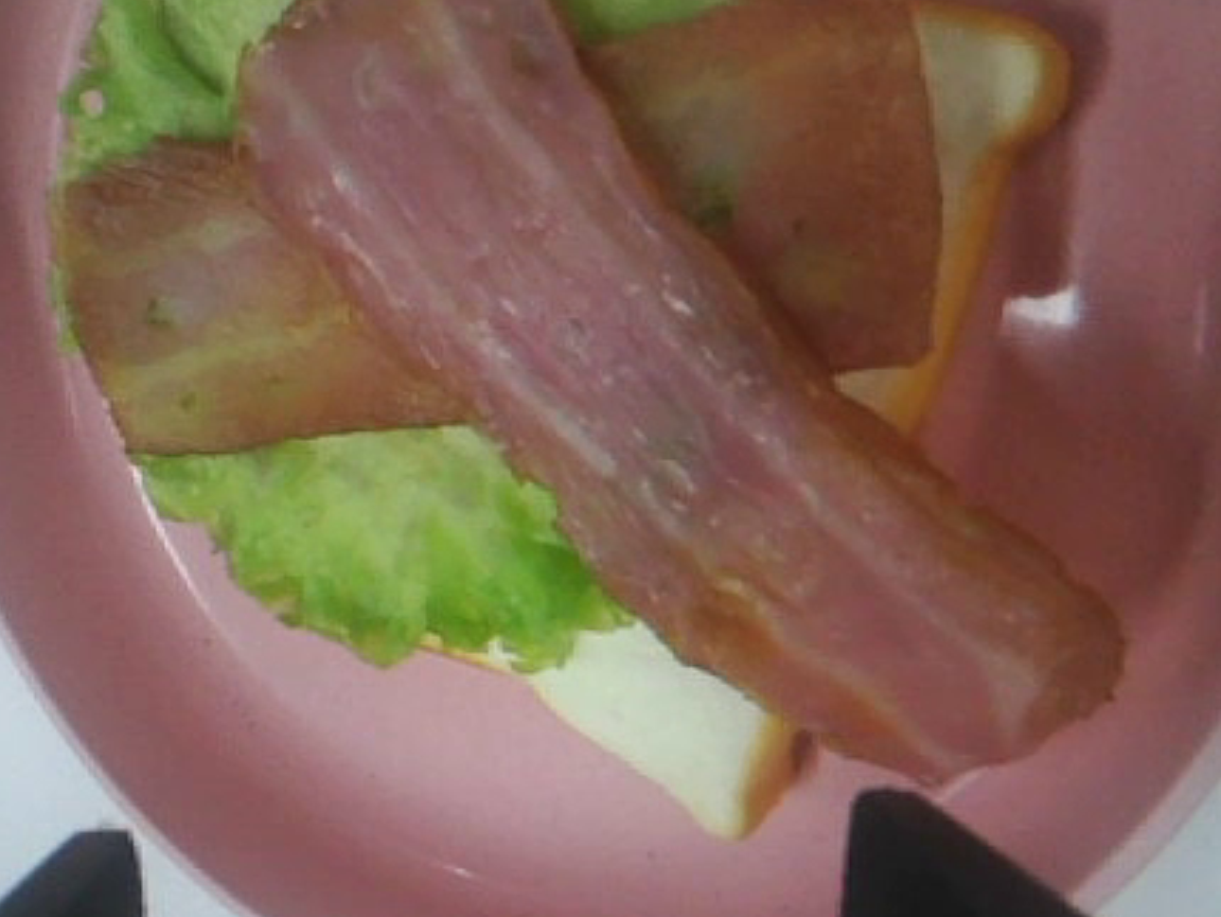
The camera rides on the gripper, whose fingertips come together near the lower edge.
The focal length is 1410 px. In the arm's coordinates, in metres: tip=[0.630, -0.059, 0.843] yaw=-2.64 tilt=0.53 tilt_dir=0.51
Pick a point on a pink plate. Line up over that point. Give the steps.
Pink plate: pixel (1157, 398)
Spot straight below the gripper: (731, 627)
Offset right in the image: about 0.041 m
Offset up in the image: about 0.030 m
Image right, in the arm's axes = (cos(yaw), sin(yaw)) = (cos(-2.64), sin(-2.64)) = (-0.877, -0.481)
Image up, in the arm's axes = (-sin(yaw), cos(yaw)) = (0.481, -0.877)
Move = offset right * image right + offset up * image up = 0.041 * (-0.877, -0.481) + 0.030 * (0.481, -0.877) = (-0.022, -0.046) m
Goal = tip + move = (0.630, -0.059) + (-0.022, -0.046) = (0.608, -0.105) m
Length of the move = sqrt((-0.022)^2 + (-0.046)^2) = 0.051 m
Already lined up (within 0.02 m)? 0.051 >= 0.02, so no
